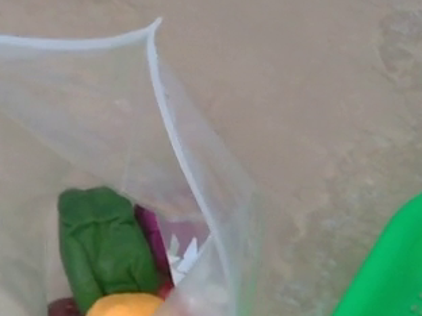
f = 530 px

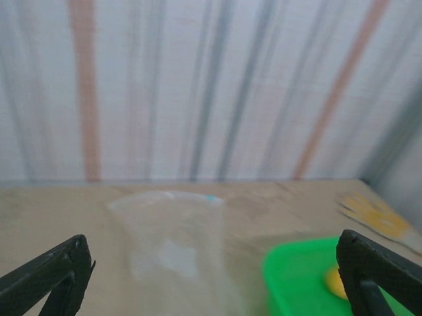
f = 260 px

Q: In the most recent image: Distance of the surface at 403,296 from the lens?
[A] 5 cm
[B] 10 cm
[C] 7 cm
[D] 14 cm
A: [C] 7 cm
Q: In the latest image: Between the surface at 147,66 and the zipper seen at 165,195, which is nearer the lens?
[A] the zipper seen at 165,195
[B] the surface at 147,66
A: [B] the surface at 147,66
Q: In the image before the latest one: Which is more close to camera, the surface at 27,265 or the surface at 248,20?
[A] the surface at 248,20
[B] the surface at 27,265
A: [B] the surface at 27,265
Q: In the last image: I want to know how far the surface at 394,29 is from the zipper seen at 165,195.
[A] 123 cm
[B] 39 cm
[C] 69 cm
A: [C] 69 cm
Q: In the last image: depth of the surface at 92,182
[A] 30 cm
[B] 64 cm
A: [B] 64 cm
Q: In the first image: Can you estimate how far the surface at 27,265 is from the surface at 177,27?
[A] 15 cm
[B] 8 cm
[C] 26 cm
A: [C] 26 cm
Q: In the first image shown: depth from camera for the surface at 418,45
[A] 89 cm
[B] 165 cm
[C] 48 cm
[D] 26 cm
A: [C] 48 cm
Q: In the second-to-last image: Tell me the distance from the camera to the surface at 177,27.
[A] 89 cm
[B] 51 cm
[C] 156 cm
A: [B] 51 cm
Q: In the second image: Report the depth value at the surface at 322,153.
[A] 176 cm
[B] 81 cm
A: [B] 81 cm
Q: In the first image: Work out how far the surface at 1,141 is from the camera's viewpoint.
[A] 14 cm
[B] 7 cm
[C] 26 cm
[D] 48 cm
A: [D] 48 cm
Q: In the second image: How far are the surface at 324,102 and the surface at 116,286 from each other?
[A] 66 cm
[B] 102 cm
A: [A] 66 cm
